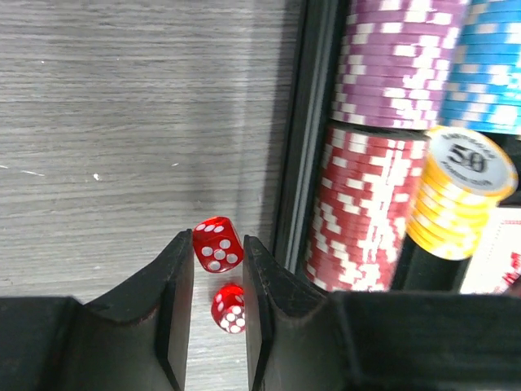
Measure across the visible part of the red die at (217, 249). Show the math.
Physical size ≈ 2.3 cm
Opposite edges: (206, 220), (227, 271)
Size in pixels = √((227 − 206)² + (271 − 220)²) = 55 px
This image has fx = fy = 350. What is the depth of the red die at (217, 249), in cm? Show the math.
Distance = focal length × physical size / size in pixels = 350 × 2.3 / 55 = 14.6 cm
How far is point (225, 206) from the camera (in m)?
0.18
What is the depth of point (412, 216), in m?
0.15
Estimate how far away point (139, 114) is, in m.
0.15
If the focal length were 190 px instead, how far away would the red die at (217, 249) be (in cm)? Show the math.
Distance = focal length × physical size / size in pixels = 190 × 2.3 / 55 = 7.9 cm
